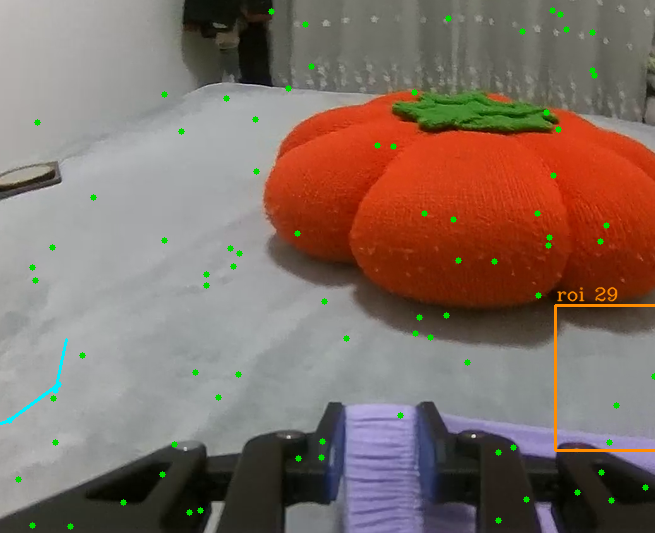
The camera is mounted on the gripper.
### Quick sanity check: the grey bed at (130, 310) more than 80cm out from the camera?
no

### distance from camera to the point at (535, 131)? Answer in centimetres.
approximately 33.9cm

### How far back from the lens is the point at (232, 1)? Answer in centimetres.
approximately 197.1cm

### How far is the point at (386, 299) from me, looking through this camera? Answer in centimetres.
approximately 31.2cm

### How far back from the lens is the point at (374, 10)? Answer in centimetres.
approximately 201.2cm

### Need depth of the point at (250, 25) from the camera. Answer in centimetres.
approximately 215.2cm

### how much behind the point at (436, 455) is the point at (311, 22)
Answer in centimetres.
approximately 203.6cm

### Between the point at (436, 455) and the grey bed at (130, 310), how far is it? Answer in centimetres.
approximately 27.6cm

